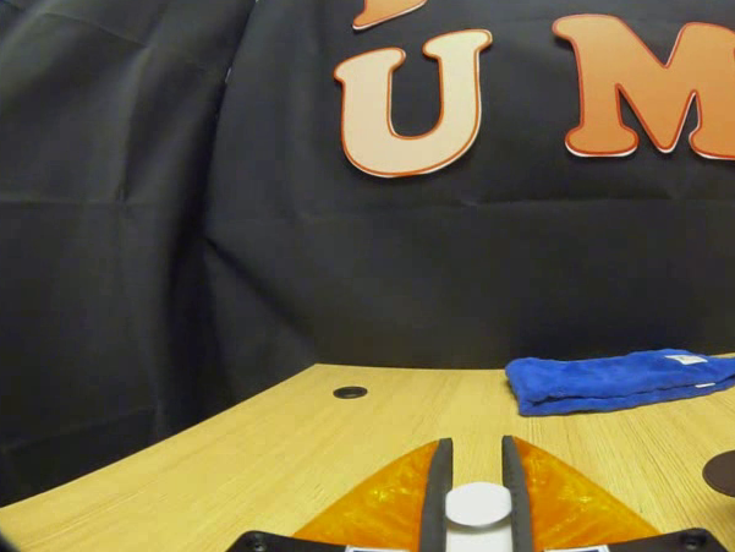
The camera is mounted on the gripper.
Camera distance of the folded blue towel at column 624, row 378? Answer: Roughly 45.9 centimeters.
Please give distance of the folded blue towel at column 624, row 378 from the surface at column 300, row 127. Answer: Roughly 84.2 centimeters in a straight line.
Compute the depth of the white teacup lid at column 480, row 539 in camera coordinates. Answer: Somewhere near 8.3 centimeters.
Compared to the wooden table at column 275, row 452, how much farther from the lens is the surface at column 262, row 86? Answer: Something like 41.2 centimeters.
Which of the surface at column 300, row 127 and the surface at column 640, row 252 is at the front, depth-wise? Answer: The surface at column 640, row 252 is closer.
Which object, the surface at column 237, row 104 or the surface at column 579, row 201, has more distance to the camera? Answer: The surface at column 237, row 104 lies farther out.
